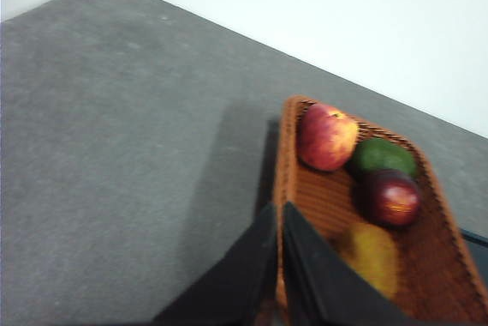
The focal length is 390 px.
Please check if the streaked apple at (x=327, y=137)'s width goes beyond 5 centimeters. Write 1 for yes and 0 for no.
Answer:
1
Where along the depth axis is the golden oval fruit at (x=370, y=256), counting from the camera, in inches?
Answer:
Looks like 12.2 inches.
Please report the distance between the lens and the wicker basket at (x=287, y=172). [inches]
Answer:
It's roughly 13.8 inches from the lens.
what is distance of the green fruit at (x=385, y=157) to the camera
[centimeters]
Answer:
Looks like 45.3 centimeters.
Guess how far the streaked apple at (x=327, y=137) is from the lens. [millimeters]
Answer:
423 millimeters.
